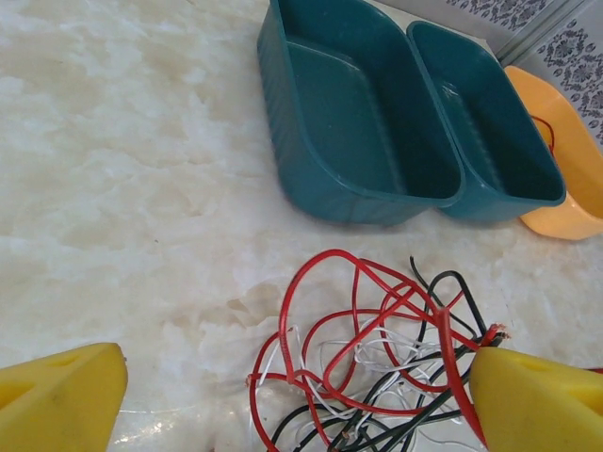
Q1. Lateral offset direction of the teal tray at [365, 153] relative to the TCP: left or right? Use a full sentence.
A1. To bring the tool in line with the teal tray at [365, 153], nudge it right.

Q2. how much further forward from the fingertips to the teal tray at [365, 153]
(Unit: m) A rough figure will do. Use a full sentence.
A2. Projected onto the approach axis, the distance from the fingertips to the teal tray at [365, 153] comes to 0.30 m.

